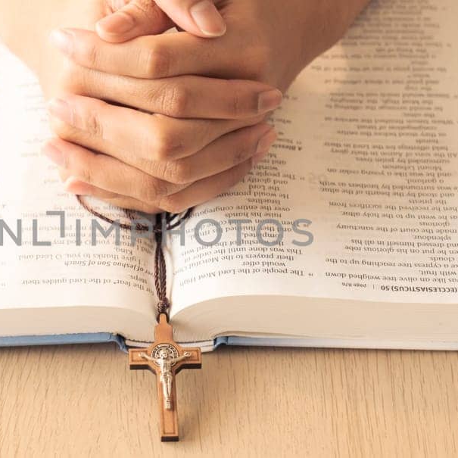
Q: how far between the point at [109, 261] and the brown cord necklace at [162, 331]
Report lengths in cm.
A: 3.4 cm
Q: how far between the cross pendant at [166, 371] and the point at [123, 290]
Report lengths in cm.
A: 3.4 cm
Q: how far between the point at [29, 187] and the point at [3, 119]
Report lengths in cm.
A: 3.7 cm
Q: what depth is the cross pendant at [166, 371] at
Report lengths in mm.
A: 520 mm
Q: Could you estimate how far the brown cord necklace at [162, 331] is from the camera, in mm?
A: 528 mm
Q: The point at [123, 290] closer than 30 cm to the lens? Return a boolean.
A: false
